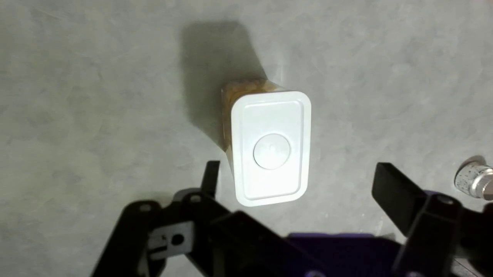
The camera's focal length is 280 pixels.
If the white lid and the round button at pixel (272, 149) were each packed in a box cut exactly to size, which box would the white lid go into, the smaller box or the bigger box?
The bigger box.
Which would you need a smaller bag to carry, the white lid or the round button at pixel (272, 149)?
The round button.
